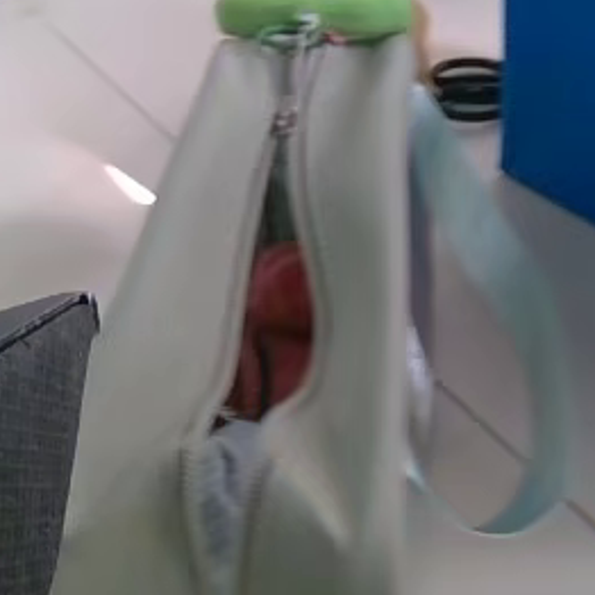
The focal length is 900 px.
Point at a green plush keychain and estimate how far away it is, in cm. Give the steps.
Position in the image: (371, 10)
Edges: (216, 10), (414, 10)
Span in pixels = 414 − 216 = 198 px
Real span ≈ 7.6 cm
Distance = focal length × real span / span in pixels = 900 × 7.6 / 198 = 34.5 cm
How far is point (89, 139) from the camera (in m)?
0.547
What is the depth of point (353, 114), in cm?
29.0
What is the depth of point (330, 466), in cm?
20.2
